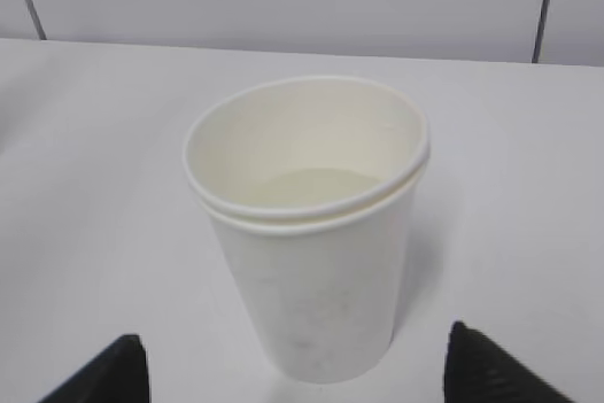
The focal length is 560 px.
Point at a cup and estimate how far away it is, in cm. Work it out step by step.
Position in the image: (304, 165)
Endpoints: (277, 83), (391, 336)
Apparent span = √((391 − 277)² + (336 − 83)²) = 277 px
True span ≈ 9.7 cm
Distance from the camera = focal length × true span / apparent span = 560 × 9.7 / 277 = 19.6 cm
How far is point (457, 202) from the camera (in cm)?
26.9
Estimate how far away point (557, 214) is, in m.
0.255
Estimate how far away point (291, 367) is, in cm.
20.1
